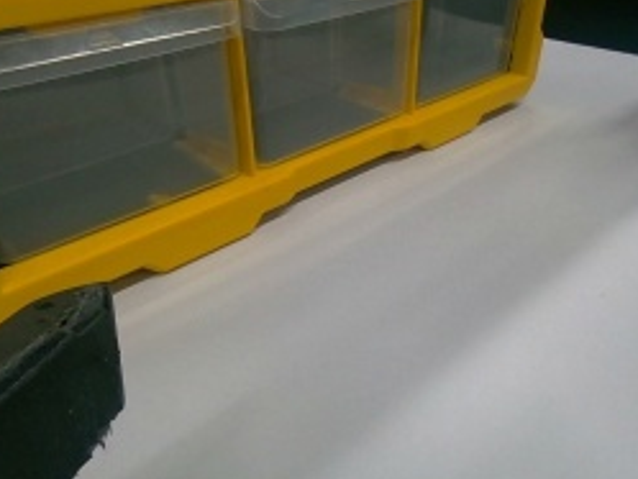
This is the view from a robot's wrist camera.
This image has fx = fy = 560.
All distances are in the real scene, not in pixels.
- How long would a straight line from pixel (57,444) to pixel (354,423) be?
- 4.9 inches
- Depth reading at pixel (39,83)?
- 7.7 inches
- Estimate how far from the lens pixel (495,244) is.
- 10.6 inches
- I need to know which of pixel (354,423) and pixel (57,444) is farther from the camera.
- Pixel (354,423)
